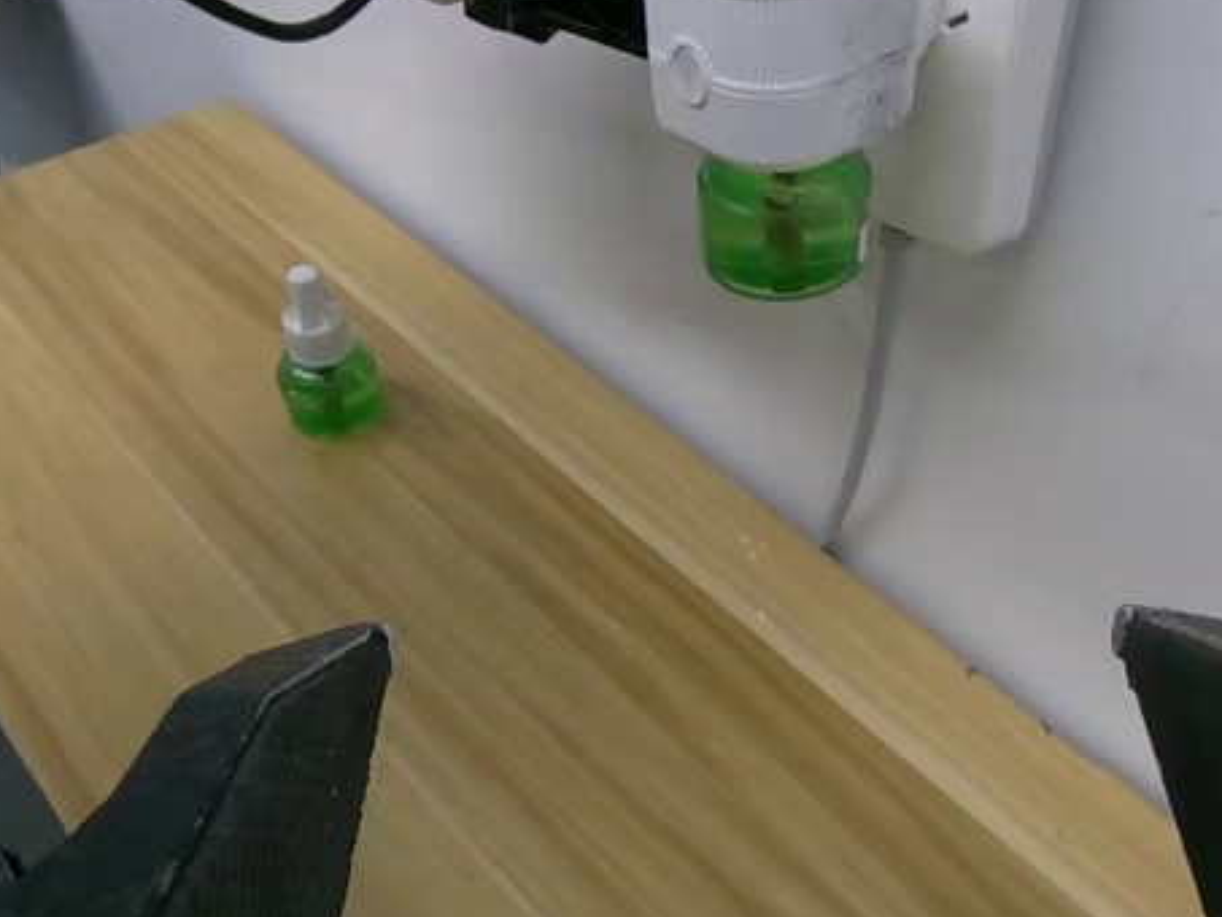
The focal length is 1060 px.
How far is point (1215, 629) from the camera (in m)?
0.091
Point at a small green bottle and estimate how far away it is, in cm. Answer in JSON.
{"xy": [330, 378], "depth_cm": 47.9}
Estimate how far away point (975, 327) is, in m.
0.353
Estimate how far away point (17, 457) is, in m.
0.469
